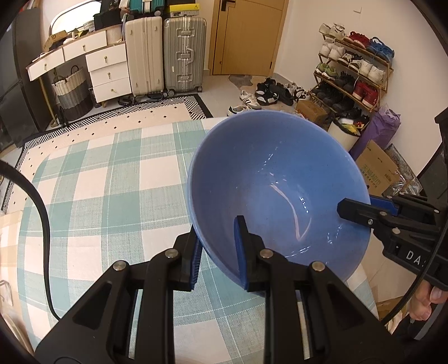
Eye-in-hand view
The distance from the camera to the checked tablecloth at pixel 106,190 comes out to 0.36 m.
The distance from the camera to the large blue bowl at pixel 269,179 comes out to 0.21 m.
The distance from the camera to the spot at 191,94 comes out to 1.94 m.
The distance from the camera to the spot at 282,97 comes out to 2.04 m.
